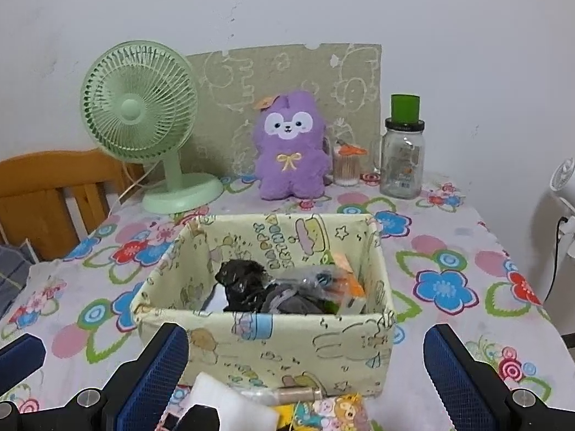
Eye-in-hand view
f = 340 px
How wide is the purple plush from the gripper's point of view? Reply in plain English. It measures about 12.2 cm.
